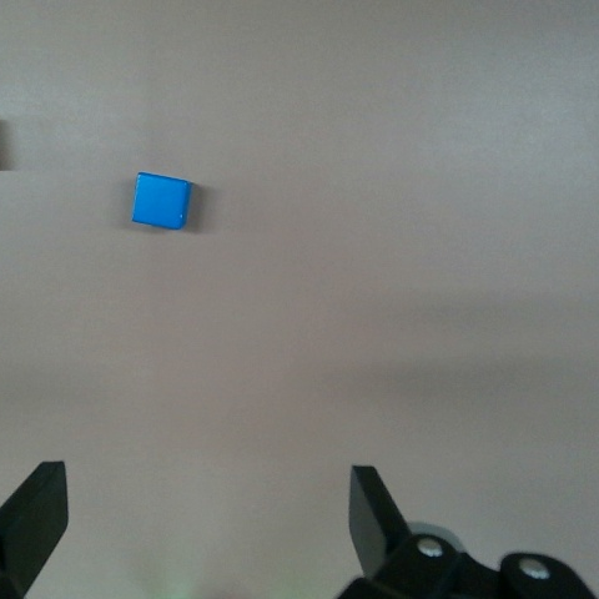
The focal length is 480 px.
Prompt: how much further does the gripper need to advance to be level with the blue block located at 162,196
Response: Approx. 32.8cm.

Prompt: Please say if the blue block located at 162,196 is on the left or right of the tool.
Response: Left, I think.

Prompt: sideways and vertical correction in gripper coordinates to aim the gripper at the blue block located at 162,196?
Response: You'd move 6.7cm left and 12.6cm up.

